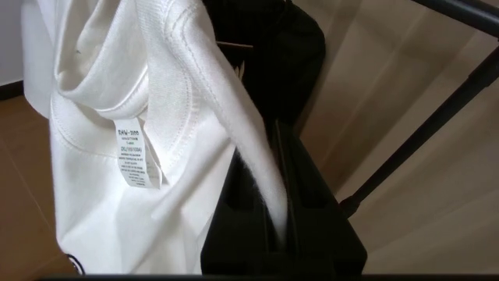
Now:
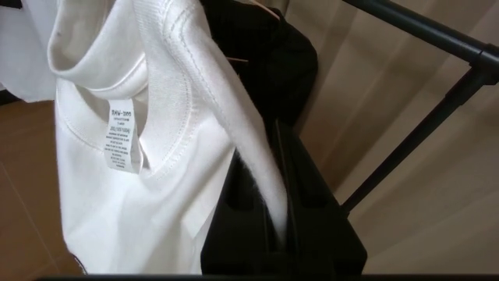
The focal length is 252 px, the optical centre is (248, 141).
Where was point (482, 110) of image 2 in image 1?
out of view
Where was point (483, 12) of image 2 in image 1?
out of view
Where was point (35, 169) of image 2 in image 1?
[41, 161]
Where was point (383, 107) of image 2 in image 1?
[395, 93]
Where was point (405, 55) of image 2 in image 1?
[419, 37]
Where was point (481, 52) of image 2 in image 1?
out of view
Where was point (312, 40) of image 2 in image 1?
[319, 24]
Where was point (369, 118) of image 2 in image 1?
[379, 105]
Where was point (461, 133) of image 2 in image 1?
[478, 120]
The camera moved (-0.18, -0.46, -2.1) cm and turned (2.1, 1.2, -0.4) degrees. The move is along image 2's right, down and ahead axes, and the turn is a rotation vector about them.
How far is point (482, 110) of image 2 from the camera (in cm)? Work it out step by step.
Match in image 1: out of view, so can't triangulate
Estimated depth: about 50.7 cm
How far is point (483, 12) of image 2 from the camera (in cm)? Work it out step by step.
Match in image 1: out of view, so can't triangulate
Estimated depth: about 43.3 cm
